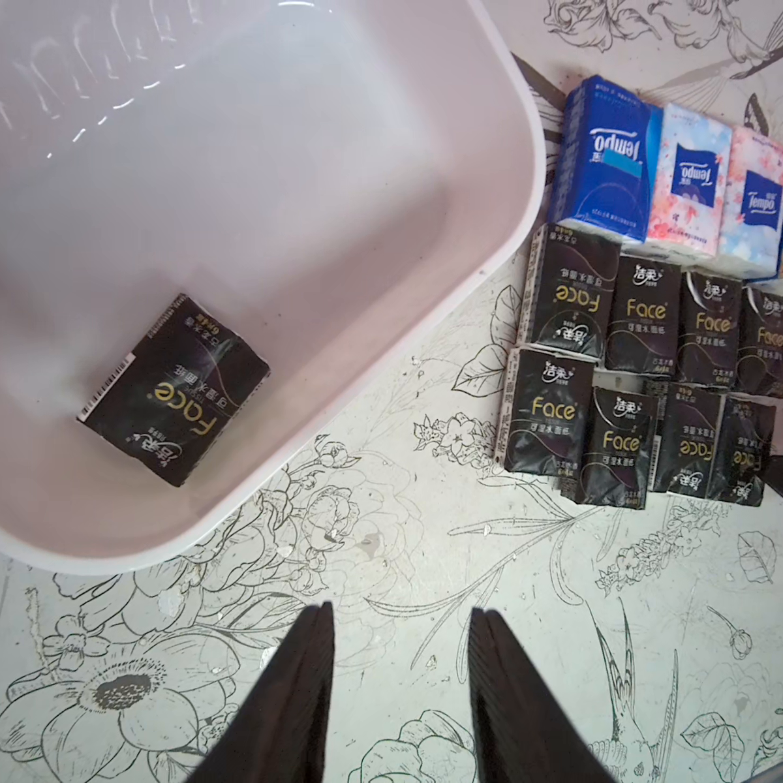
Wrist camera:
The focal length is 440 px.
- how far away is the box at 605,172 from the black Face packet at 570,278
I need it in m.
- ~0.054 m
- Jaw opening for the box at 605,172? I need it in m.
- ~0.053 m
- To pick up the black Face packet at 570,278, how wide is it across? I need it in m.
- ~0.048 m
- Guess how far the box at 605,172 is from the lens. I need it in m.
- ~0.231 m
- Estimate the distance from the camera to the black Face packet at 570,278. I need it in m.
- ~0.235 m
